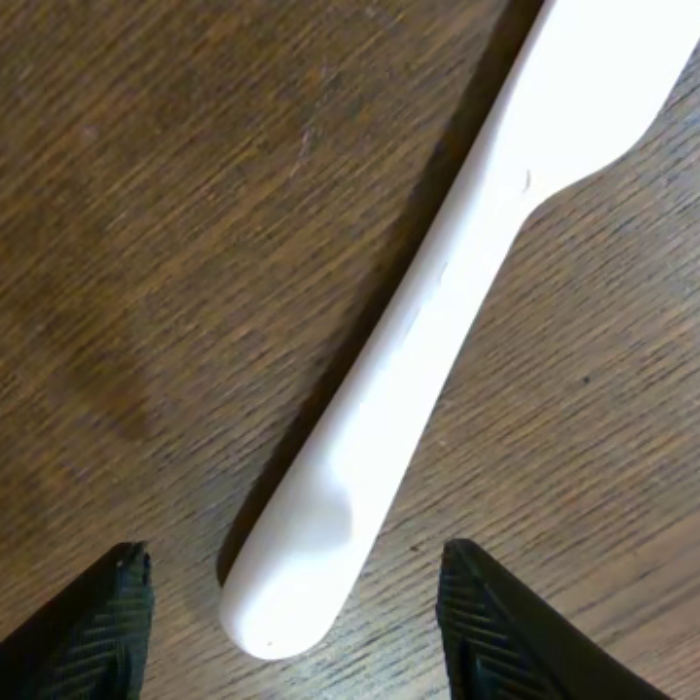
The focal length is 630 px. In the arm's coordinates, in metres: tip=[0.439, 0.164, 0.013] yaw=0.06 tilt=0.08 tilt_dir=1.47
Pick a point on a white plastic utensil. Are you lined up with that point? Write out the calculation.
White plastic utensil: at (605, 51)
Going straight down, the gripper lands at: (292, 515)
Gap right in the picture ≈ 0.042 m
Gap up in the picture ≈ 0.074 m
Picture right, in the arm's axes = (cos(yaw), sin(yaw)) = (cos(0.06), sin(0.06)) = (0.998, 0.060)
Picture up, in the arm's axes = (-sin(yaw), cos(yaw)) = (-0.060, 0.998)
Move = gap right × picture right + gap up × picture up = 0.042 × (0.998, 0.060) + 0.074 × (-0.060, 0.998) = (0.037, 0.076) m
New position = tip + move = (0.439, 0.164) + (0.037, 0.076) = (0.476, 0.240) m
Length of the move = √(0.037² + 0.076²) = 0.085 m
Lined up (within 0.02 m)? 0.085 ≥ 0.02, so no
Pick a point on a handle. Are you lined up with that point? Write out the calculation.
Handle: at (294, 572)
Going straight down, the gripper lands at: (292, 515)
Gap right in the picture ≈ 0.000 m
Gap up in the picture ≈ -0.011 m
Picture right, in the arm's axes = (cos(yaw), sin(yaw)) = (cos(0.06), sin(0.06)) = (0.998, 0.060)
Picture up, in the arm's axes = (-sin(yaw), cos(yaw)) = (-0.060, 0.998)
Move = gap right × picture right + gap up × picture up = 0.000 × (0.998, 0.060) + (-0.011) × (-0.060, 0.998) = (0.001, -0.011) m
New position = tip + move = (0.439, 0.164) + (0.001, -0.011) = (0.440, 0.153) m
Length of the move = √(0.001² + (-0.011)²) = 0.011 m
Lined up (within 0.02 m)? 0.011 < 0.02, so yes
